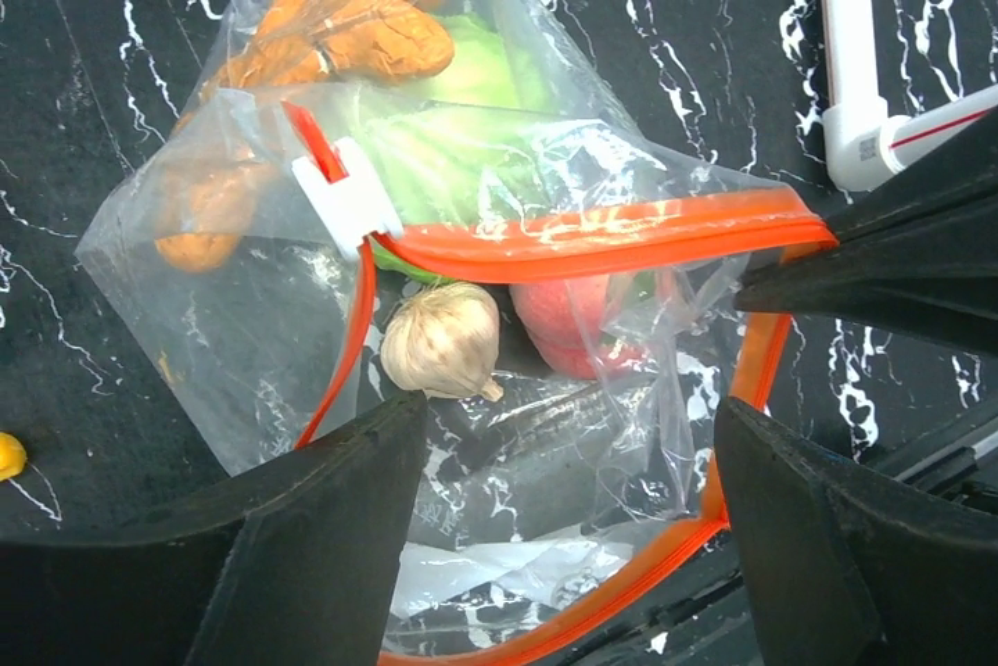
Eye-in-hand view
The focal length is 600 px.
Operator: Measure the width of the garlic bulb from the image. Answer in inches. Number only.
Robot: 1.7
